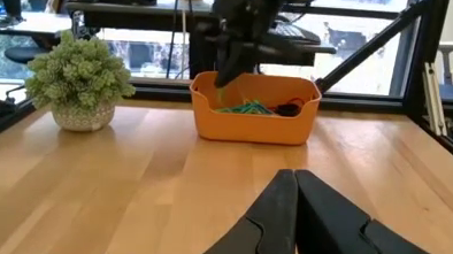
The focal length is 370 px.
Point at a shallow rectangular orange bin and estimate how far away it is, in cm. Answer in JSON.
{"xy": [273, 90], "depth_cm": 67.9}
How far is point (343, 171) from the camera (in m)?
0.519
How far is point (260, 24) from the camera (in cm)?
56.8
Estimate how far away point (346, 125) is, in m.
0.689
